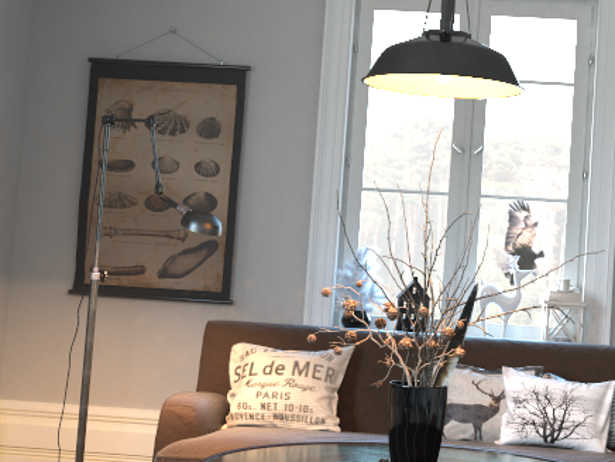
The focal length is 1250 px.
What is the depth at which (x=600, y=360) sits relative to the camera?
515 cm

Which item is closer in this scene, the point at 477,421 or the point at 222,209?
the point at 477,421

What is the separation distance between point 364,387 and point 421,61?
203cm

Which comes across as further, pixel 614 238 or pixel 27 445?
pixel 27 445

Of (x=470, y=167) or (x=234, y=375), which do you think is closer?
(x=234, y=375)

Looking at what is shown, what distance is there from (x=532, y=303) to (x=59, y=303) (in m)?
2.26

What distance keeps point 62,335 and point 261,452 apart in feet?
7.66

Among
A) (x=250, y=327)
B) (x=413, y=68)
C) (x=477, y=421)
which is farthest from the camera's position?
(x=250, y=327)

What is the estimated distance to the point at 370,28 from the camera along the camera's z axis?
601 cm

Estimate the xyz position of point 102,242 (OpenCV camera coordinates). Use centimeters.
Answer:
(-97, 5, 612)

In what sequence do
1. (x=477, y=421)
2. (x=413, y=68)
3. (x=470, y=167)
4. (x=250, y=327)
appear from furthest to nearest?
(x=470, y=167), (x=250, y=327), (x=477, y=421), (x=413, y=68)

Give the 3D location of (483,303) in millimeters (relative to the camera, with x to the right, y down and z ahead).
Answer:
(797, 328, 5658)

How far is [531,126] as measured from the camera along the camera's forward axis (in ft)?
19.3

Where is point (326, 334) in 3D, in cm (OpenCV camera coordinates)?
(8, 44, 537)

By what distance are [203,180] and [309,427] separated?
4.89 ft

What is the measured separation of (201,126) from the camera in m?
6.05

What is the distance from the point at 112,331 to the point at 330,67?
1.63m

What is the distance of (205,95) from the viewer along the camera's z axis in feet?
19.9

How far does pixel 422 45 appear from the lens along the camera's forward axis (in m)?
3.63

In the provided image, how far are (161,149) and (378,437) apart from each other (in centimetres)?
194

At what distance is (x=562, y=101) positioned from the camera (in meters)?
5.84

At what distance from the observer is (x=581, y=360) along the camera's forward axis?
5156mm

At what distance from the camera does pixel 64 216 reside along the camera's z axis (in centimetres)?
620
